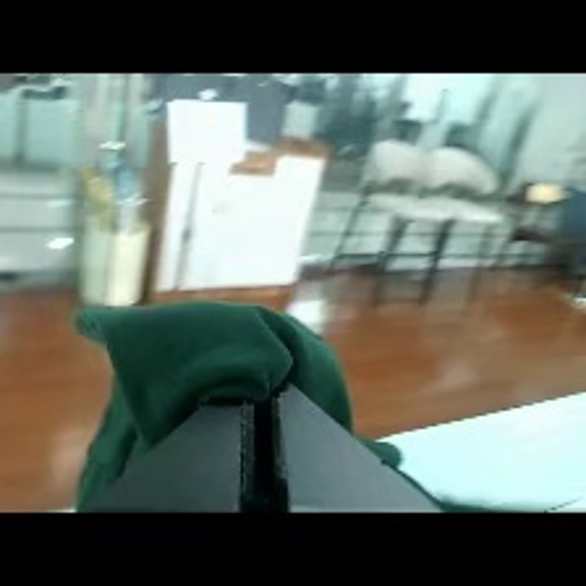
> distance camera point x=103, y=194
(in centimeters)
203.0 centimeters or so.
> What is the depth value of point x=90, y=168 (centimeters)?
Close to 200.5 centimeters.
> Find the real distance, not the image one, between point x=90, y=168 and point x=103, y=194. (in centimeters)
~9.0 centimeters
